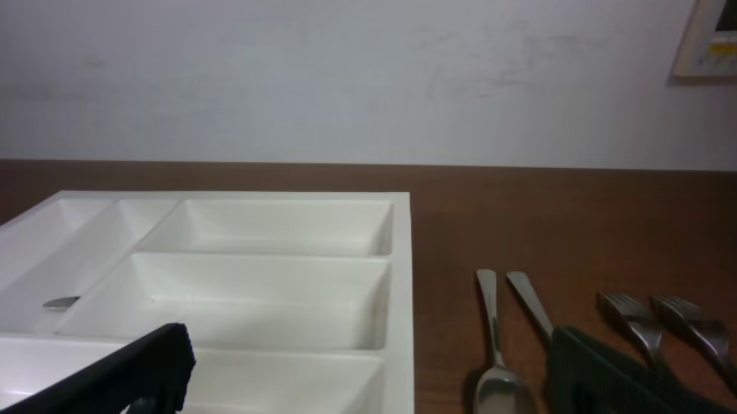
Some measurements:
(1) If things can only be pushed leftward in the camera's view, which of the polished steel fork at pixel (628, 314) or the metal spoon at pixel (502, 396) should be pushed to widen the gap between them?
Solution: the metal spoon
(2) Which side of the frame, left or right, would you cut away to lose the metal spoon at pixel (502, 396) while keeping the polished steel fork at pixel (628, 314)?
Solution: left
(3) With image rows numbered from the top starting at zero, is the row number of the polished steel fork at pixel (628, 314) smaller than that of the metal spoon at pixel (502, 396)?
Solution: yes
